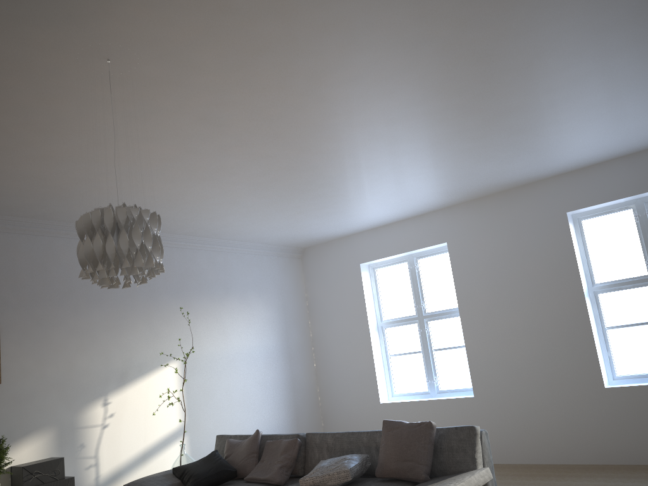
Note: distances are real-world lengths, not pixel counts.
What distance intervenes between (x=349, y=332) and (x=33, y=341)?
3672 mm

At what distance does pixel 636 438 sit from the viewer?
508 cm

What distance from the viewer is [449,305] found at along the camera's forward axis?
655 cm

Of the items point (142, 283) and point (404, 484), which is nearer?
point (142, 283)

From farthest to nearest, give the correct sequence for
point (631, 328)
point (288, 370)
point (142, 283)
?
point (288, 370), point (631, 328), point (142, 283)

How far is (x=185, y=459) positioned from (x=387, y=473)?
2.19 meters

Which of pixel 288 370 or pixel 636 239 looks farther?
pixel 288 370

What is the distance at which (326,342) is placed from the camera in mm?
7288

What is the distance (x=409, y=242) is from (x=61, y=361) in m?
3.88

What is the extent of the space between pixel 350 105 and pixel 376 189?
74.8 inches

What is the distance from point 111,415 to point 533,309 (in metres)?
4.19

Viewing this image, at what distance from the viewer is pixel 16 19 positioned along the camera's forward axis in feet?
7.33

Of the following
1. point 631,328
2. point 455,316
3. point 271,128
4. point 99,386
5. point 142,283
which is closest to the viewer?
point 142,283

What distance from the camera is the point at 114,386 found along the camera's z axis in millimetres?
5113

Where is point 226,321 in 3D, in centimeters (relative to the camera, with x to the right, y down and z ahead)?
(-110, 79, 635)

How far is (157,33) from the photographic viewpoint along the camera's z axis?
96.4 inches

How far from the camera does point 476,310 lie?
608 cm

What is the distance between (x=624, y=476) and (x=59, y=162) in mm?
5066

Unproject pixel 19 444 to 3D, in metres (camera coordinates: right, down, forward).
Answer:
(-2.38, 1.51, 4.39)

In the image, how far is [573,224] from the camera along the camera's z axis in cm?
570

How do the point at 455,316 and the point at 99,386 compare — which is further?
the point at 455,316

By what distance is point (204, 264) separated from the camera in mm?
6276

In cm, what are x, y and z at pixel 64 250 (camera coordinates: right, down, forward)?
(-232, -1, 502)
